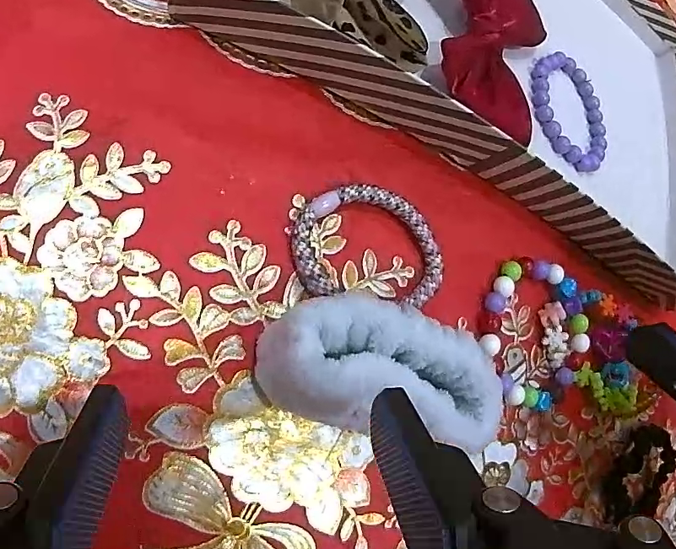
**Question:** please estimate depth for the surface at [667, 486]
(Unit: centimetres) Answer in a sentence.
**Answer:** The surface at [667, 486] is at a depth of 27.9 centimeters.

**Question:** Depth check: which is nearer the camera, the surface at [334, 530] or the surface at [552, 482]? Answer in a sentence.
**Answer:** Comparing the surface at [334, 530] with the surface at [552, 482], the nearer to the camera is the surface at [334, 530].

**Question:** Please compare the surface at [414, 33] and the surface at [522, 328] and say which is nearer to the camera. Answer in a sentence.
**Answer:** The surface at [414, 33] and the surface at [522, 328] differ in depth, and the closer of them is the surface at [414, 33].

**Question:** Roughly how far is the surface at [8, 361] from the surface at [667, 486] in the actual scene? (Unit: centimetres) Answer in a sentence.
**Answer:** From the surface at [8, 361] to the surface at [667, 486] it is 37.8 centimeters.

